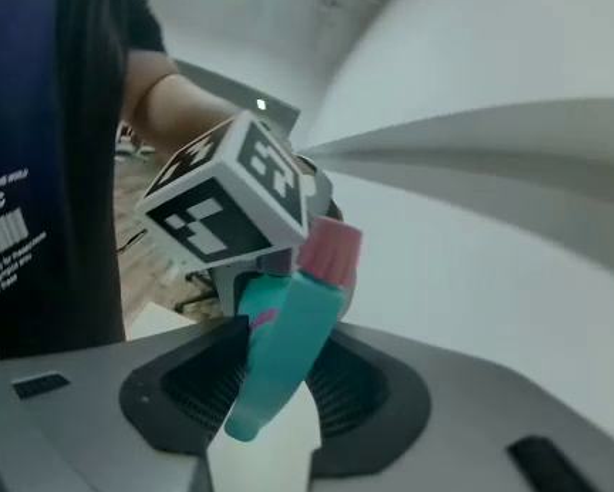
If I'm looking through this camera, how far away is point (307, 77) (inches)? 98.0
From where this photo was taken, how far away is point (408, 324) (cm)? 50.1
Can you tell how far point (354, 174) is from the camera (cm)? 113.7
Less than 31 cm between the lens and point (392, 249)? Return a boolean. False
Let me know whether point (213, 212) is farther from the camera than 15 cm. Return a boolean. False
